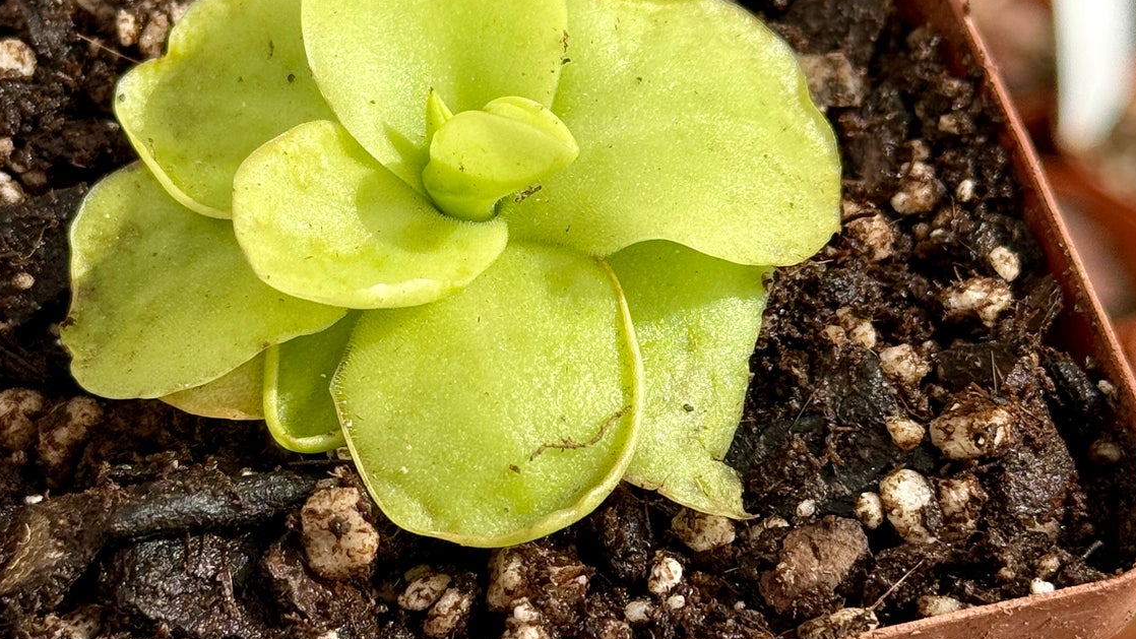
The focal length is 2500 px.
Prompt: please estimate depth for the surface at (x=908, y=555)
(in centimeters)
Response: I'd estimate 19.2 cm.

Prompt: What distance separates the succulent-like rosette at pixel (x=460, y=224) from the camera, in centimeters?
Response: Depth: 19.6 cm.

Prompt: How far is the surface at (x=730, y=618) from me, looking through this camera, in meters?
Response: The depth is 0.191 m.

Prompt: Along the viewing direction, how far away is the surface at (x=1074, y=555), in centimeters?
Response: 19.3 cm, roughly.

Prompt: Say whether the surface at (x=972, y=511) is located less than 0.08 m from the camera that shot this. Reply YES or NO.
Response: NO.

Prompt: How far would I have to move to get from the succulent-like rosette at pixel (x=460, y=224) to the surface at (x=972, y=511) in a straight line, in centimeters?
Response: Around 4.6 cm, point to point.

